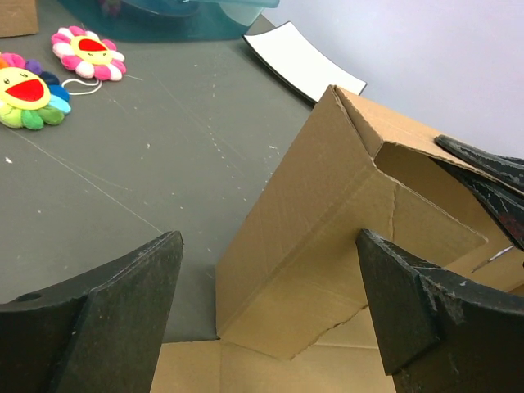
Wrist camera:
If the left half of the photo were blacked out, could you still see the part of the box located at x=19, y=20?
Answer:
no
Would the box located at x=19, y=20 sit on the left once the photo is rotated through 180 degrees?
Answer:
no
